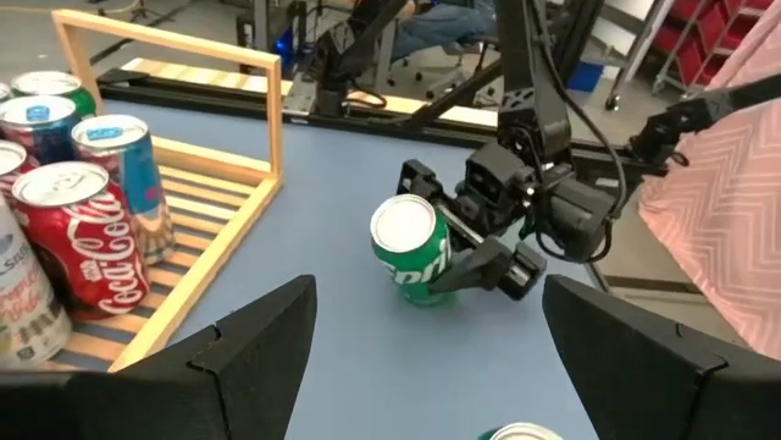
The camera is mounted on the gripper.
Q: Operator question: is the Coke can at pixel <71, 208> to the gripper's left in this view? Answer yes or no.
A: Yes
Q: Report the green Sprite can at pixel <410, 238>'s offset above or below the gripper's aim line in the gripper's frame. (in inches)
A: Down 2.8 inches
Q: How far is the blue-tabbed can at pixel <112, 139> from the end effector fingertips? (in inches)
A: Roughly 12.7 inches
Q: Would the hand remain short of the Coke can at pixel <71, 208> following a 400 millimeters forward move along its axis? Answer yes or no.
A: No
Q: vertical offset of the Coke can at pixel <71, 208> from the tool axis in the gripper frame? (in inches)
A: Down 1.1 inches
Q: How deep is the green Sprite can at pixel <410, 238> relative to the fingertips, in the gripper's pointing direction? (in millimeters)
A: Roughly 211 millimeters
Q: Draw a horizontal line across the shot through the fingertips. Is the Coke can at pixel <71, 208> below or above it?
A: Above
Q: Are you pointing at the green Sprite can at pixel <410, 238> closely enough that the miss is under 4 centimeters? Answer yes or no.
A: No
